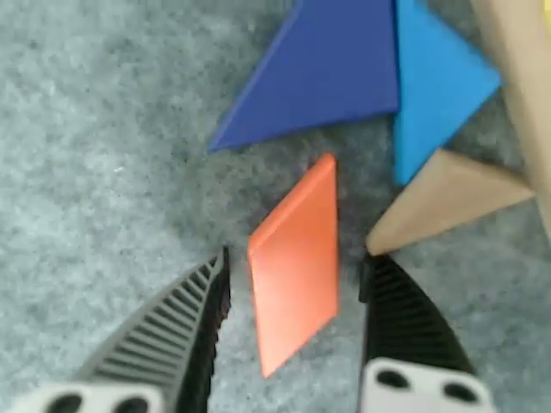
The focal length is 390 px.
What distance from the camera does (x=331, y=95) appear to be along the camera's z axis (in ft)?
0.277

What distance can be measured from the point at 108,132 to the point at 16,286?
2.12 inches

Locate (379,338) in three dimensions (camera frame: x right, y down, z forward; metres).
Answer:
(0.024, 0.029, 0.084)

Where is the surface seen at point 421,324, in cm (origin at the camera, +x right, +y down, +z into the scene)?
(3.4, 2.7, 8.8)

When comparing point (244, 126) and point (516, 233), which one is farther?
point (516, 233)

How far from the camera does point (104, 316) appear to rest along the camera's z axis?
117 millimetres

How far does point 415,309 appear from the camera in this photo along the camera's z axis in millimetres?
92

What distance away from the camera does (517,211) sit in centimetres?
10.9

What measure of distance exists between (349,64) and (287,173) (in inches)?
1.21

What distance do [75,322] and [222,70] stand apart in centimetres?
8.6

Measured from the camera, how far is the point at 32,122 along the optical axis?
9.4 centimetres

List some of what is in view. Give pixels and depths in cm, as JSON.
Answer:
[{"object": "tan triangle", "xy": [448, 198], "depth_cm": 9.6}]

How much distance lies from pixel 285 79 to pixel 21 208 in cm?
7.5

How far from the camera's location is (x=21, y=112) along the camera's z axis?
9.3 cm

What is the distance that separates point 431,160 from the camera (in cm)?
9.3

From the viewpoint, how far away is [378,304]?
3.70 inches

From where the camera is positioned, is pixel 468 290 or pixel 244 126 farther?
pixel 468 290
